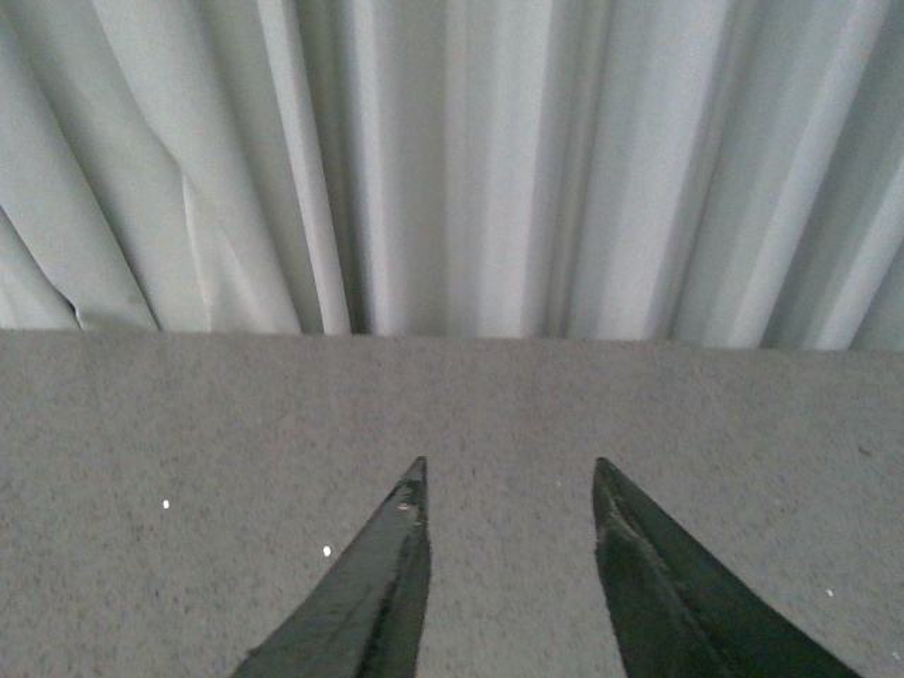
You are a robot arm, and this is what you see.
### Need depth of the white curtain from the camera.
0.543 m

